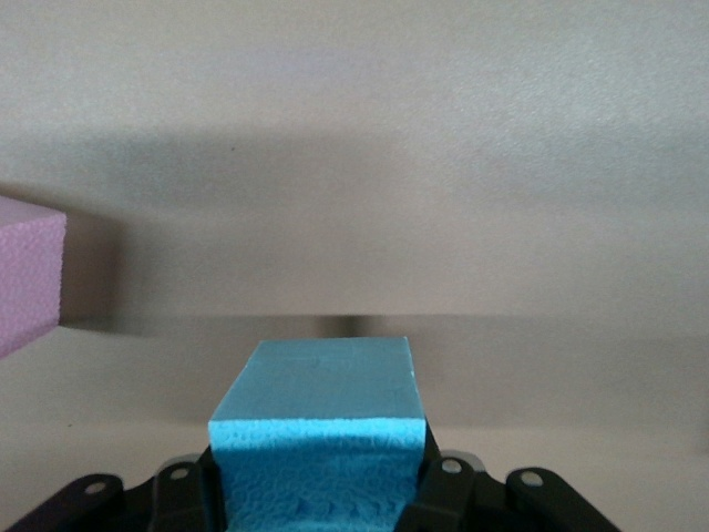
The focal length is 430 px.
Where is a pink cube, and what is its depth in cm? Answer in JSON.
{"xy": [33, 229], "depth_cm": 18.1}
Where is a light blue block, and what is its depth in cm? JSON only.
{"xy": [318, 426], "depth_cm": 11.2}
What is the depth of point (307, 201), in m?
0.190
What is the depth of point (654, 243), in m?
0.190
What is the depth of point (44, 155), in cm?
18.8
